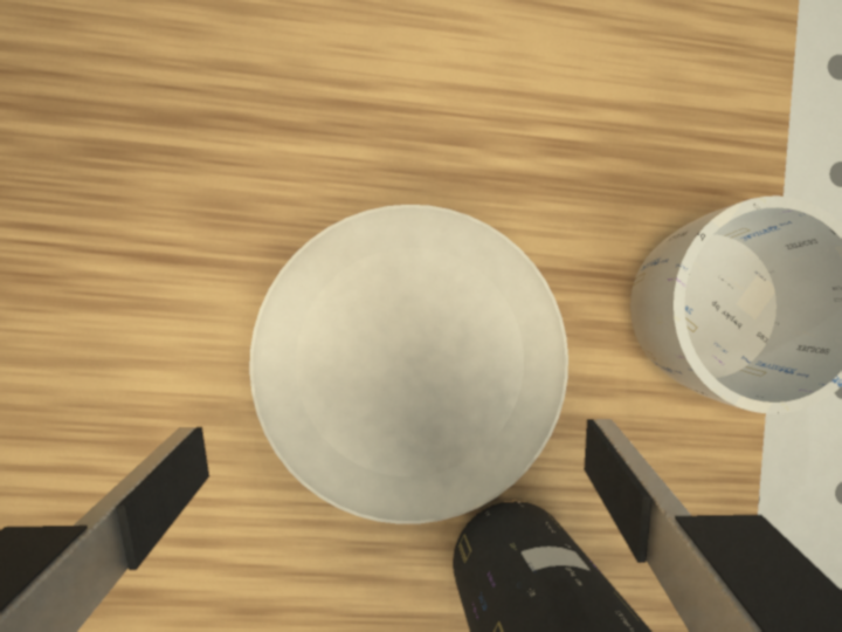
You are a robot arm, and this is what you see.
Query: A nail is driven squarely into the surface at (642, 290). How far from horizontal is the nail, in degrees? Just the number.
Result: 9
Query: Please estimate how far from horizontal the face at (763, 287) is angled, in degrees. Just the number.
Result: 0
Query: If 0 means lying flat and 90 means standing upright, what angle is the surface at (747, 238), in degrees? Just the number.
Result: 76
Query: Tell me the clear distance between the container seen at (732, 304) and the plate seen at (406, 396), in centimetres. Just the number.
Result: 3
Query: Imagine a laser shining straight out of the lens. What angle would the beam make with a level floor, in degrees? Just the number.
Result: 85
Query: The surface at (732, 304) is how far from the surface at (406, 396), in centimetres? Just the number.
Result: 16
